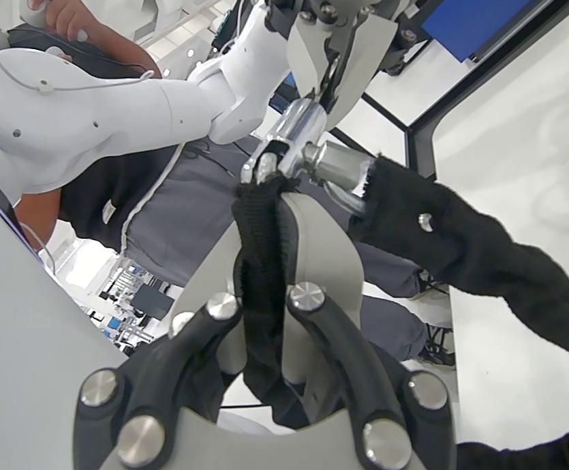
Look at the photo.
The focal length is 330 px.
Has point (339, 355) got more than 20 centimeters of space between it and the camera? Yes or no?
no
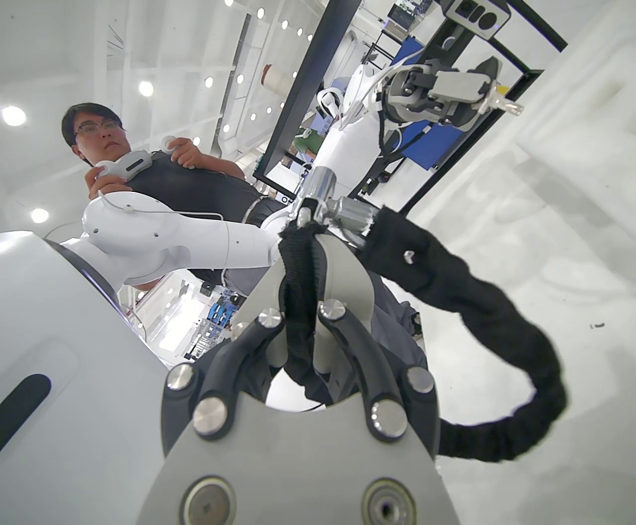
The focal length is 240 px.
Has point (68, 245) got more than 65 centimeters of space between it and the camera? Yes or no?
no
